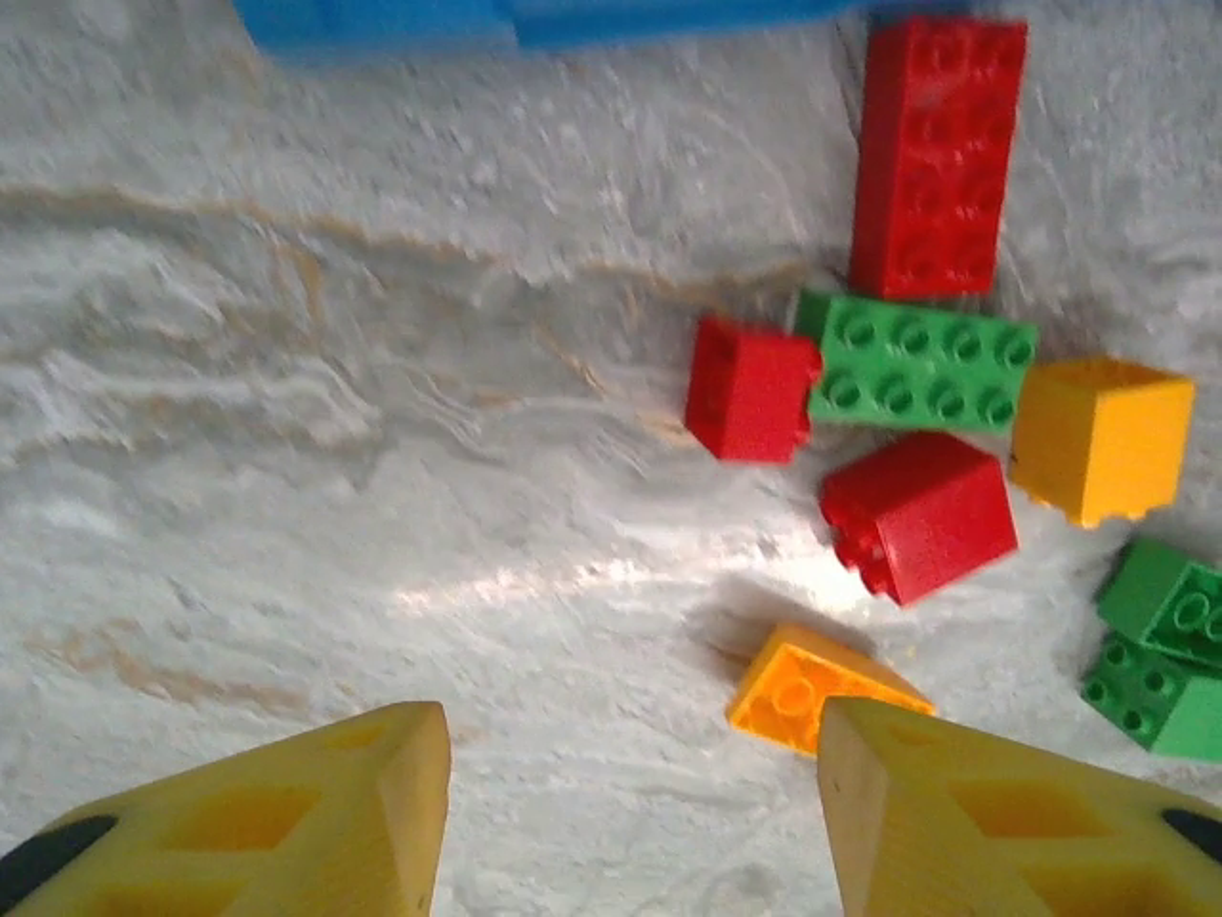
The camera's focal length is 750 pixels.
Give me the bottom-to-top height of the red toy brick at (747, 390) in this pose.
3.1 centimetres
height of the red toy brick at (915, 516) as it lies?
3.1 centimetres
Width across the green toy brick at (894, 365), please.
3.3 centimetres
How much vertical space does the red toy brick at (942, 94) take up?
2.1 centimetres
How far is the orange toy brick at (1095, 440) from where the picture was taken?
20.5 centimetres
